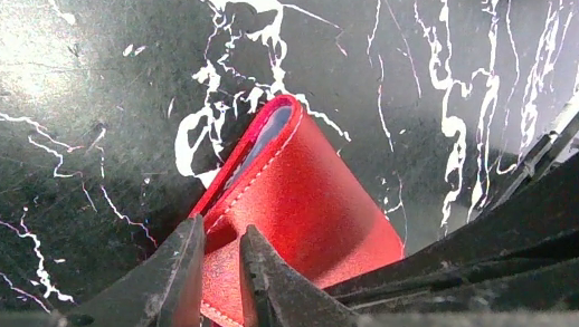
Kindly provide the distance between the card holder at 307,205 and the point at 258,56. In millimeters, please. 54 mm
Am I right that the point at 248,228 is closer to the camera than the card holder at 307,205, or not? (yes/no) Yes
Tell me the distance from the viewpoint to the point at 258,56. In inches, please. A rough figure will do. 6 in
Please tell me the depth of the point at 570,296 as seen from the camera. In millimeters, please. 114 mm
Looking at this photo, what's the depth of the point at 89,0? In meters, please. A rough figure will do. 0.11 m
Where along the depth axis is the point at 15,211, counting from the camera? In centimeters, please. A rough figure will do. 11 cm
